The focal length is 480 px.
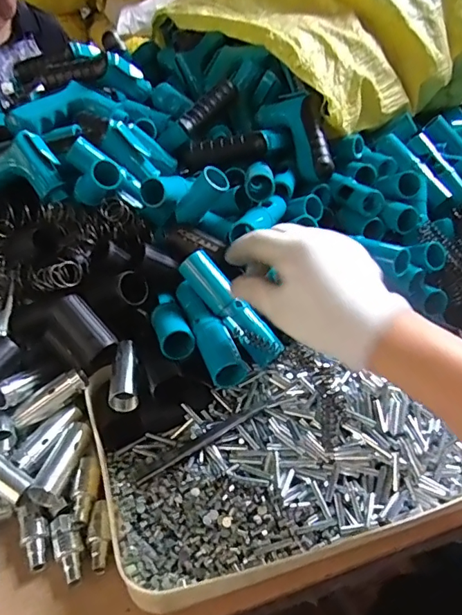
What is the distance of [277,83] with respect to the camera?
63.2cm

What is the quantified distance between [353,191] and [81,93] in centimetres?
36.0

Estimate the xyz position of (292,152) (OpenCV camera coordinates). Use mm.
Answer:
(77, -194, 604)

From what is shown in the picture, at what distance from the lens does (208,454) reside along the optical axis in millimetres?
397

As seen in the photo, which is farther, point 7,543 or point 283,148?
point 283,148

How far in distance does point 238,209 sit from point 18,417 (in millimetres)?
299

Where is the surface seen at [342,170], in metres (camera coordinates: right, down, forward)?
(0.144, -0.177, 0.621)

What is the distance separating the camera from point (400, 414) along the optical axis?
1.251ft

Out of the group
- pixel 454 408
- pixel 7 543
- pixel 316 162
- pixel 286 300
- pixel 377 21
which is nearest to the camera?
pixel 454 408

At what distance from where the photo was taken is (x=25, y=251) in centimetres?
48.2

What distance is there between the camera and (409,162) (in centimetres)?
61.2

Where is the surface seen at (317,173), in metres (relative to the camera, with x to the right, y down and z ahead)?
(0.103, -0.159, 0.575)

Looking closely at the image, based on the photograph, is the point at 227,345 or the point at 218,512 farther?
the point at 227,345

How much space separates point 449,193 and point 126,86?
1.446 ft

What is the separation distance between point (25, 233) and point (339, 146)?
1.289 feet

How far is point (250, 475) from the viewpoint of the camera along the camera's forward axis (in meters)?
0.378

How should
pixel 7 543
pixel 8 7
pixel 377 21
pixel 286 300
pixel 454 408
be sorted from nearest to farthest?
pixel 454 408, pixel 286 300, pixel 7 543, pixel 377 21, pixel 8 7

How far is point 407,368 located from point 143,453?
0.227m

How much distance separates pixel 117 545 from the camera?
1.092ft

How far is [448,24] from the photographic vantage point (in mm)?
704

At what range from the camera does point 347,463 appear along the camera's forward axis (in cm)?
37.1

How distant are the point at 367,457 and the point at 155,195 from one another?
0.313 metres

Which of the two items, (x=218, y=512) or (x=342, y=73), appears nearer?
(x=218, y=512)
